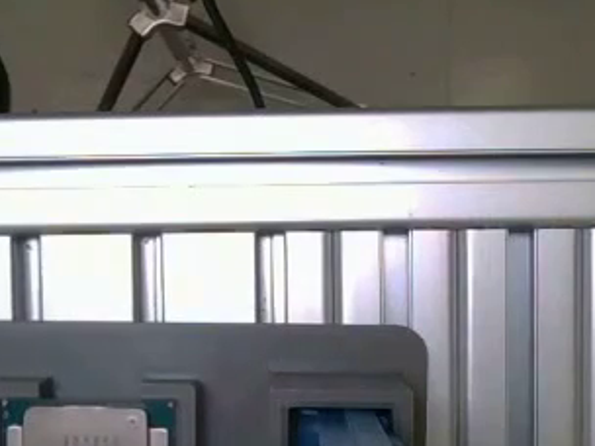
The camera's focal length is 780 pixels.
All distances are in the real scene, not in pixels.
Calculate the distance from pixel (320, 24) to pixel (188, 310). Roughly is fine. 90 cm
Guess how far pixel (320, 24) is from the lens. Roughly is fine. 109 cm
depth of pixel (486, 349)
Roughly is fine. 25 cm
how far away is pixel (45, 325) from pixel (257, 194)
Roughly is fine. 8 cm
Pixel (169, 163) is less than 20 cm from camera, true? No
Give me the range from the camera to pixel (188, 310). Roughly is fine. 25 cm
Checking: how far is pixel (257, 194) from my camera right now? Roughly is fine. 25 cm
